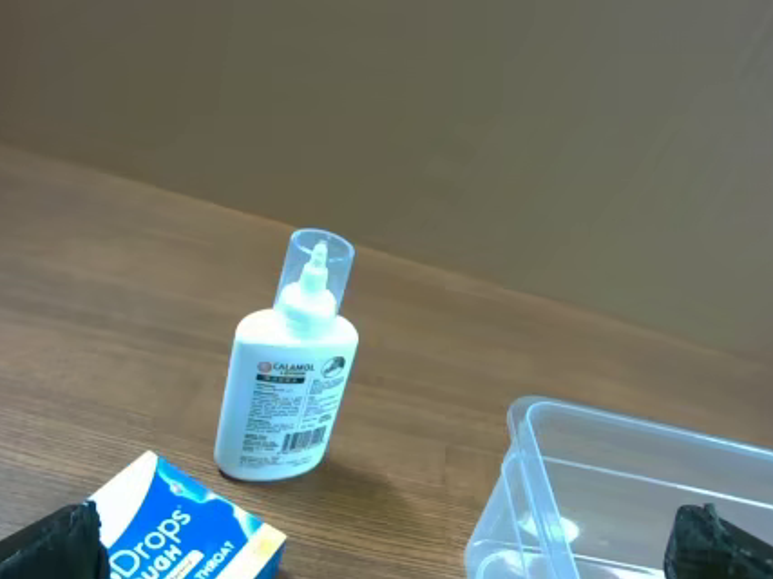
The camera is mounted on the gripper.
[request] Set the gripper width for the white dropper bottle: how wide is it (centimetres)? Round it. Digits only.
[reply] 6
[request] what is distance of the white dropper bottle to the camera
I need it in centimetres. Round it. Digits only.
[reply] 27
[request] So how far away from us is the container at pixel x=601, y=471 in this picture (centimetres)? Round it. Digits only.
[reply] 30
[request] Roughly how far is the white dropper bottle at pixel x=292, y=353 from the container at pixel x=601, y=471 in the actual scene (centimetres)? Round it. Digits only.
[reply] 17
